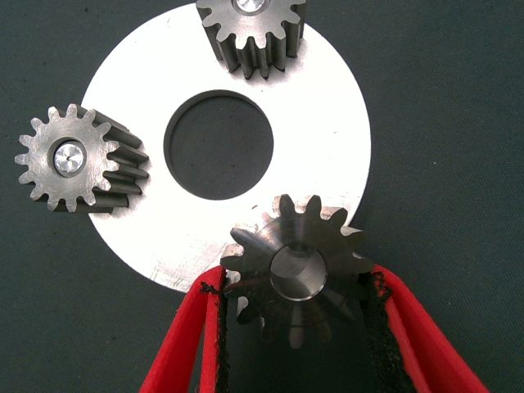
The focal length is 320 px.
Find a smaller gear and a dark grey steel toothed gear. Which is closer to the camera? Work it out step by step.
Smaller gear: pixel (297, 264), depth ≈ 9.0 cm
Dark grey steel toothed gear: pixel (251, 33), depth ≈ 12.1 cm
Compare the depths: 9.0 < 12.1
Closer to the camera: smaller gear
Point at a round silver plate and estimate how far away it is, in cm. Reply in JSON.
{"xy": [172, 233], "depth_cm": 14.6}
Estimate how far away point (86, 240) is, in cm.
15.5
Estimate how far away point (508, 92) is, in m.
0.150
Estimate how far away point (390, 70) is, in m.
0.153
